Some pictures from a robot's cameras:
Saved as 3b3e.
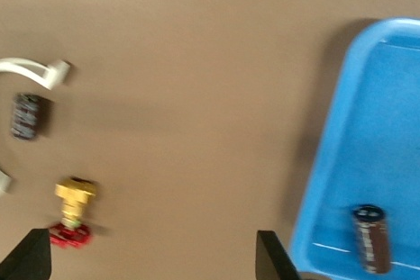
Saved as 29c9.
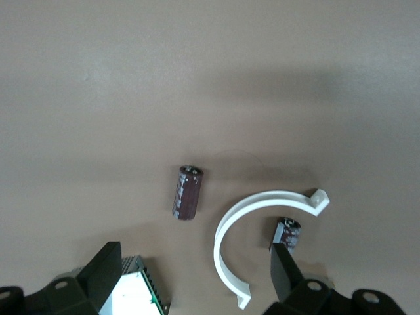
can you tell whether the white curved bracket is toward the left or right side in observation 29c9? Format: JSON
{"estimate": "right"}
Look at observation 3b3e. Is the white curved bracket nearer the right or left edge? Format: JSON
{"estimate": "left"}
